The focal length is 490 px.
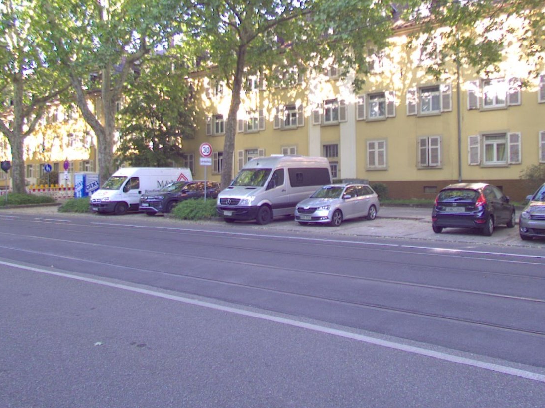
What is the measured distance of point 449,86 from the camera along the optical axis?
26997mm

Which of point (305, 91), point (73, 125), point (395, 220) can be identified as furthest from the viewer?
point (73, 125)

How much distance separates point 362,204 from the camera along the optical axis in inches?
739

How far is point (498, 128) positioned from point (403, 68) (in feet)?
21.3

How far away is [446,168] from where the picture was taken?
27394 mm

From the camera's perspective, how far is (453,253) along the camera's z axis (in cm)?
990

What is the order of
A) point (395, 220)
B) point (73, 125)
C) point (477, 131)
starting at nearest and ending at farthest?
point (395, 220)
point (477, 131)
point (73, 125)

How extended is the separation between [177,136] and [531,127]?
24.4 m

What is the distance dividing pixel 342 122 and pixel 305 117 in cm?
298

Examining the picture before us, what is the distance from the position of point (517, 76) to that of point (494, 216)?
1377 centimetres

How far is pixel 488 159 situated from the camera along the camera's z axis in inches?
1040

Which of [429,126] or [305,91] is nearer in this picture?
[429,126]

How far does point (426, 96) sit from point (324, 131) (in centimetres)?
702

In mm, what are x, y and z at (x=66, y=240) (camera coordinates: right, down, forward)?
(-5485, 922, 13310)

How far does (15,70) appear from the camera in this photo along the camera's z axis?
29352mm

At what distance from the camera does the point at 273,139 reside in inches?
1381

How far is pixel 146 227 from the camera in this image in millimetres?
17829

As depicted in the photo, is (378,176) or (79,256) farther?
(378,176)

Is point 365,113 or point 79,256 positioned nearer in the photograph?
point 79,256

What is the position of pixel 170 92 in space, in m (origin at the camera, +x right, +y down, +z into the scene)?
(-7.51, -7.99, 35.94)

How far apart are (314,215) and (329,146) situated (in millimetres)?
15567

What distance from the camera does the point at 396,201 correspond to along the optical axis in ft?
85.3

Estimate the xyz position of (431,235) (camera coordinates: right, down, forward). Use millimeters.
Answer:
(4788, 898, 14931)
